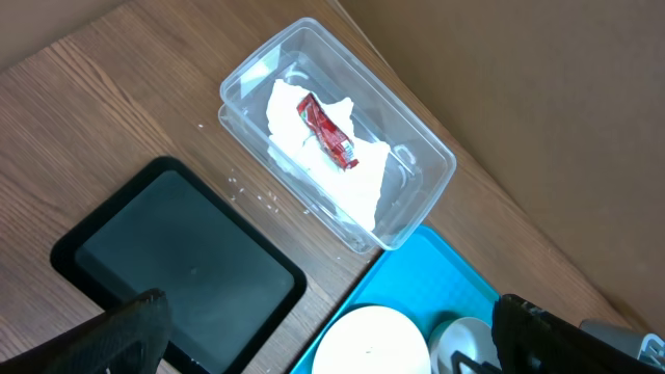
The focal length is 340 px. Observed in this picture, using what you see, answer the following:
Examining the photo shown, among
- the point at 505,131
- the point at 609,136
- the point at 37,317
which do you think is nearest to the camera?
the point at 37,317

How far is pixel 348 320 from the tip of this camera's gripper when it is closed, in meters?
0.439

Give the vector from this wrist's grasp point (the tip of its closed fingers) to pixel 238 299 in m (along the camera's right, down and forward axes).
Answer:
(-0.133, 0.123, 0.375)

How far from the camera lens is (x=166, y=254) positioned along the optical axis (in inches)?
17.87

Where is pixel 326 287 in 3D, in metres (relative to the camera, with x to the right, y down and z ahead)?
(-0.011, 0.152, 0.516)

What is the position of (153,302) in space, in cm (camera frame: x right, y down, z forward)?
(-4.7, 3.0, 8.7)

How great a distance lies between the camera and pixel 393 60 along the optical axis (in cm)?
62.8

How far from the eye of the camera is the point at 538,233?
670 millimetres

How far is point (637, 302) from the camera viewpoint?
2.065ft

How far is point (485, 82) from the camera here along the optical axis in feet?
1.718

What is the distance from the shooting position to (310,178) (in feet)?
1.562

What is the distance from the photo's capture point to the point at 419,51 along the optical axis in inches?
22.55

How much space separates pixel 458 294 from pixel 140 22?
0.676m

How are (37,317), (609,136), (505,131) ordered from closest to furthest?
(37,317) → (609,136) → (505,131)

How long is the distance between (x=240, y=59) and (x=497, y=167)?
499 mm

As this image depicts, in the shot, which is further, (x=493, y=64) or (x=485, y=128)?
(x=485, y=128)

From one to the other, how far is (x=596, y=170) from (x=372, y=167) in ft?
1.086

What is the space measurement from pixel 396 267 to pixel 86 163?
47.7cm

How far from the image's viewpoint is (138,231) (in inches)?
17.68

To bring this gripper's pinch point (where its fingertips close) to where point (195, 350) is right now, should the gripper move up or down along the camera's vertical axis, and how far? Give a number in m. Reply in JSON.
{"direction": "down", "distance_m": 0.181}

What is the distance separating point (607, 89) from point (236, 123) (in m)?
0.492

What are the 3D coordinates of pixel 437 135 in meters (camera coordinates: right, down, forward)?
(0.197, -0.099, 0.643)

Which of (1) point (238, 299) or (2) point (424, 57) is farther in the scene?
(2) point (424, 57)

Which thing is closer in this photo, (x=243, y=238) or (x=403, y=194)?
(x=243, y=238)

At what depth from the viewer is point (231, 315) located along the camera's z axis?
0.463 metres

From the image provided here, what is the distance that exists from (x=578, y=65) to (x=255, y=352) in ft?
1.838

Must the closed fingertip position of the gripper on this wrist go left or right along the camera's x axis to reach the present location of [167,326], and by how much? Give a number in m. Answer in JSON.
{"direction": "left", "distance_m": 0.046}
